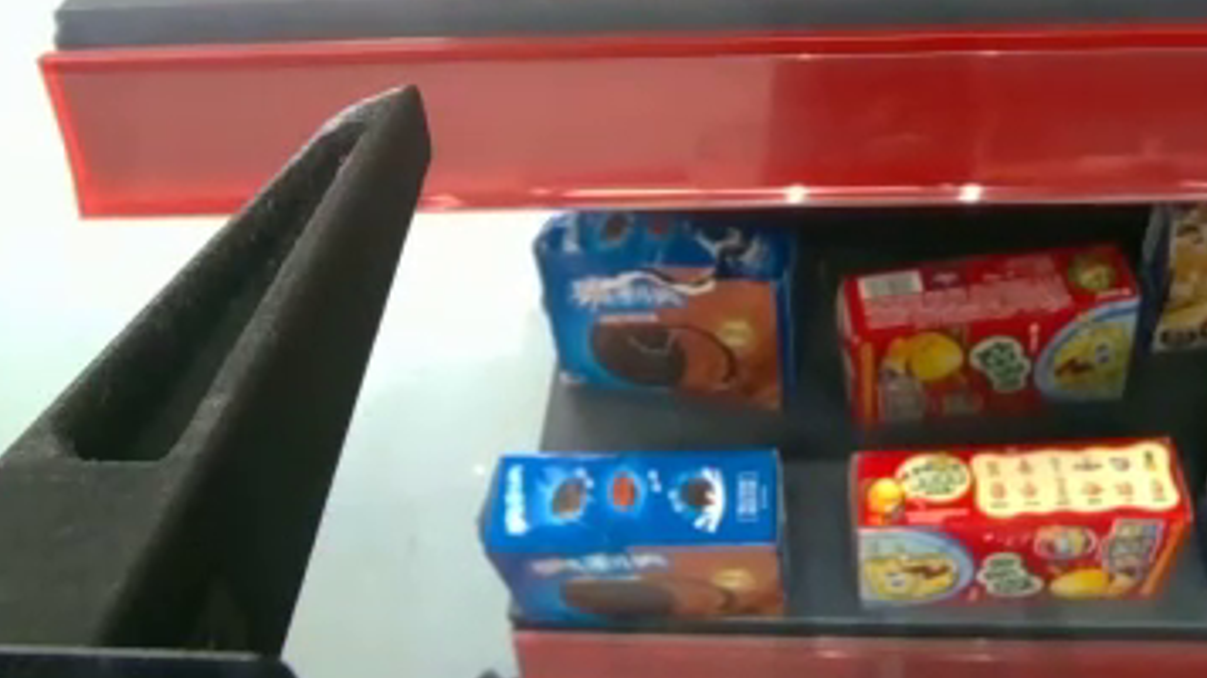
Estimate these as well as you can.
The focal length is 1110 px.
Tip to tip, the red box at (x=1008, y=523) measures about 14.0 centimeters.
